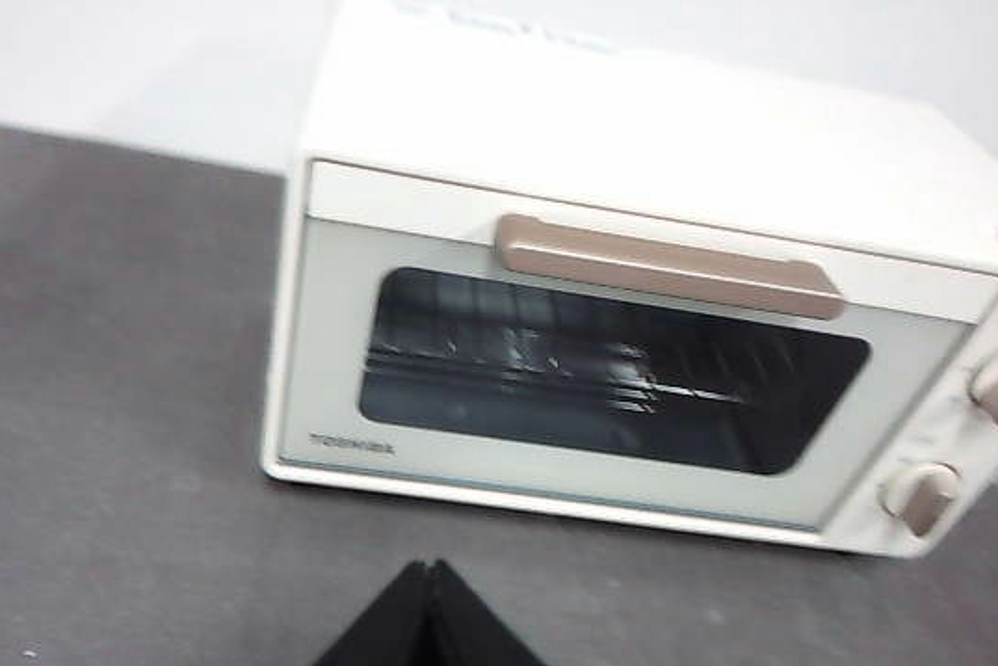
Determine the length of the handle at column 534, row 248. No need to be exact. 133 mm.
